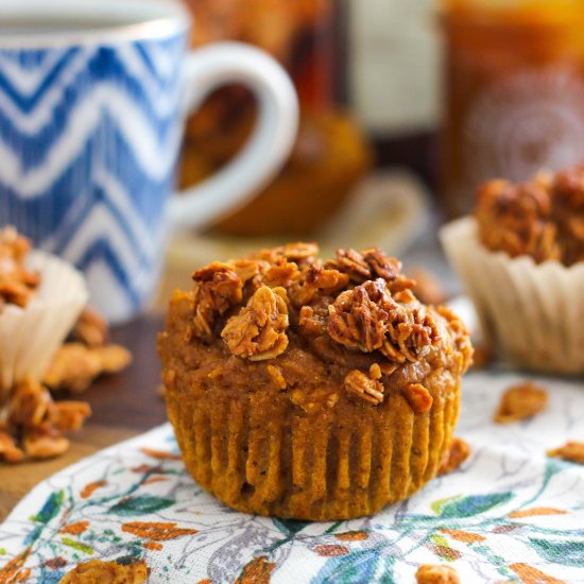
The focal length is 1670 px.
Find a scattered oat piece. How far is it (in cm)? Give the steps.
Pixel: (84, 365)
Opposite edges: (44, 377), (130, 353)
Span in pixels = sqrt((130 - 44)^2 + (377 - 353)^2) = 89 px
Actual span ≈ 2.5 cm
Distance = focal length * actual span / span in pixels = 1670 * 2.5 / 89 = 46.9 cm
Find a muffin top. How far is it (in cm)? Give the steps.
Pixel: (324, 315)
Opposite edges: (192, 292), (468, 341)
Span in pixels = sqrt((468 - 192)^2 + (341 - 292)^2) = 280 px
Actual span ≈ 6.3 cm
Distance = focal length * actual span / span in pixels = 1670 * 6.3 / 280 = 37.6 cm
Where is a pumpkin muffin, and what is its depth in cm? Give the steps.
Pixel: (311, 381)
Opposite edges: (162, 360), (458, 405)
Span in pixels = sqrt((458 - 162)^2 + (405 - 360)^2) = 299 px
Actual span ≈ 6.7 cm
Distance = focal length * actual span / span in pixels = 1670 * 6.7 / 299 = 37.4 cm
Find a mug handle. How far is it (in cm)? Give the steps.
Pixel: (260, 140)
Opposite edges: (218, 217), (256, 49)
Span in pixels = sqrt((256 - 218)^2 + (217 - 49)^2) = 172 px
Actual span ≈ 5.9 cm
Distance = focal length * actual span / span in pixels = 1670 * 5.9 / 172 = 57.3 cm
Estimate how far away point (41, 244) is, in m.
0.52
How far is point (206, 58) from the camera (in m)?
0.56
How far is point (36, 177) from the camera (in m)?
0.51
